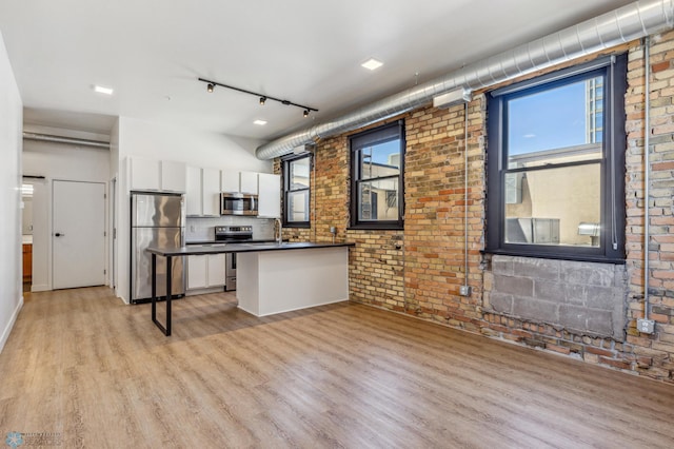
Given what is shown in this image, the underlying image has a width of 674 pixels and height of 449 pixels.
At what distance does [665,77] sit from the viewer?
2.68 m

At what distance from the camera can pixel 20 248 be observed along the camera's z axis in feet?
15.5

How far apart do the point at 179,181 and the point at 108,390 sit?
3787mm

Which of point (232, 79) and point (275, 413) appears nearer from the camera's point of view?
point (275, 413)

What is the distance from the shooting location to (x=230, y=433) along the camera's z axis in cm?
203

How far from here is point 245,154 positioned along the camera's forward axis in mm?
6957

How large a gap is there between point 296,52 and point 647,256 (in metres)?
3.50

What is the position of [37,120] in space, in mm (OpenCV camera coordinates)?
(-4786, -1657, 5617)

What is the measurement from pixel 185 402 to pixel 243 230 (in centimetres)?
458

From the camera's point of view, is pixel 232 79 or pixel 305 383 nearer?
pixel 305 383

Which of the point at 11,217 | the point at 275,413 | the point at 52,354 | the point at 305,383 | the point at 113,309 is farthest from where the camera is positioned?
the point at 113,309

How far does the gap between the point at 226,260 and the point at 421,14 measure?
15.9ft

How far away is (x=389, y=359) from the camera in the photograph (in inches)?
123

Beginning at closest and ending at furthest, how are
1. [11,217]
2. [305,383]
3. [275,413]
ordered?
[275,413]
[305,383]
[11,217]

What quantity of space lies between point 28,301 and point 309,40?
5.67 m

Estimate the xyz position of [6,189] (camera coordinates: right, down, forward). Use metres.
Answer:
(-3.39, -0.36, 3.61)

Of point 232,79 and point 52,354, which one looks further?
point 232,79

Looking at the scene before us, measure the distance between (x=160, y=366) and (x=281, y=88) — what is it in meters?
3.31

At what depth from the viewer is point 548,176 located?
11.3 ft

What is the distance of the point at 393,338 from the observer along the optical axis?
3.69 m

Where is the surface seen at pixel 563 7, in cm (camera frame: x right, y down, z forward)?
(178, -170, 276)

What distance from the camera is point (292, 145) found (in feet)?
19.4

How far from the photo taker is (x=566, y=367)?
117 inches
